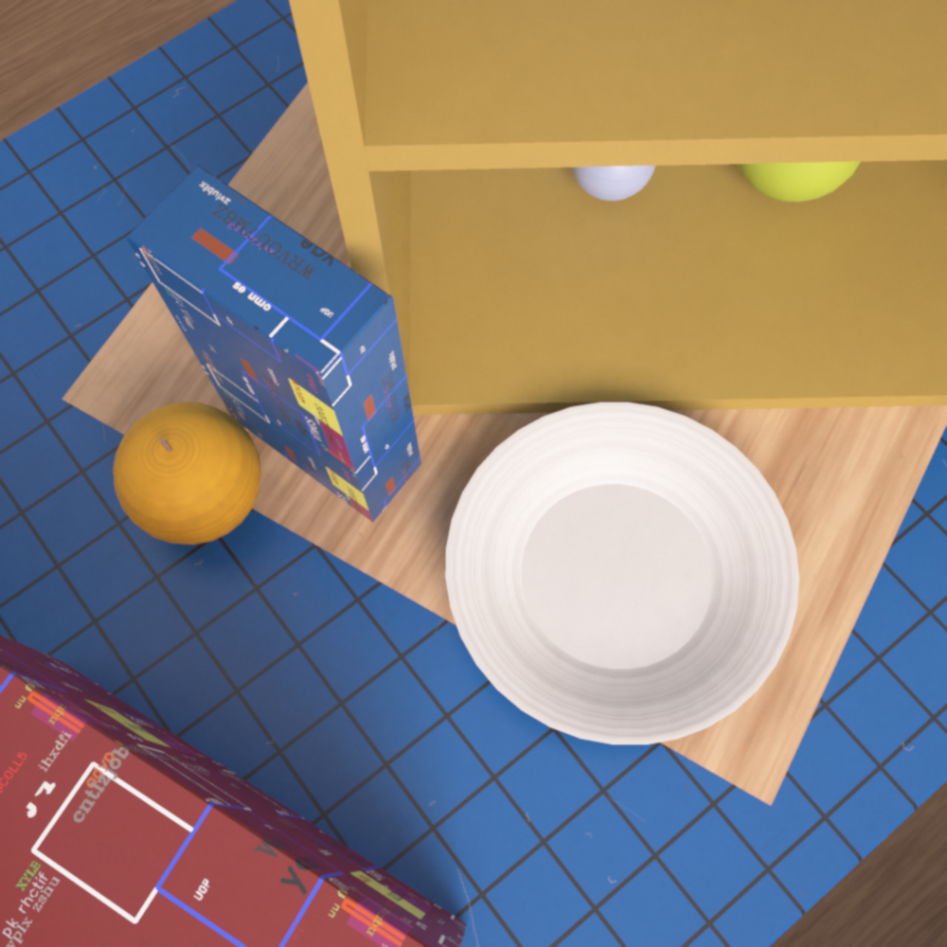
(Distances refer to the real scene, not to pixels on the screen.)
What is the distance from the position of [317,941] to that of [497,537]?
219 millimetres

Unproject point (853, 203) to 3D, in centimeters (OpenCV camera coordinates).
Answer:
(19.3, -13.7, 52.3)

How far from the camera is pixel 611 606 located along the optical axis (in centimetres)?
46.2

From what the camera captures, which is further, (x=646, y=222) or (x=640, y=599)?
(x=646, y=222)

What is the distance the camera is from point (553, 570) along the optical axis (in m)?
0.468

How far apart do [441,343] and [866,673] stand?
0.246 m

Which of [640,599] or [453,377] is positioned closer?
[640,599]

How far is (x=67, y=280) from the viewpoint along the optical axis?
52.7cm

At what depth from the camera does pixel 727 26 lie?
321 mm

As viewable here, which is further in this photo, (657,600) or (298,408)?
(657,600)

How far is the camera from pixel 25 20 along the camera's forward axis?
1611 millimetres

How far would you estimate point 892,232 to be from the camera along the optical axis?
517mm

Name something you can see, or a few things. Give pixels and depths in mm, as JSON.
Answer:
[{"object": "plate", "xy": [622, 573], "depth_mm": 467}]

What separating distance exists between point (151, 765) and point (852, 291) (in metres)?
0.390

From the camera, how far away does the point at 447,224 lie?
52.1cm

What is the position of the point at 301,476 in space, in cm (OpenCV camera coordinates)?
(-8.1, 0.2, 48.9)

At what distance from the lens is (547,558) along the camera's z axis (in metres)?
0.470

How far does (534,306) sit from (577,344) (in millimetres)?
29
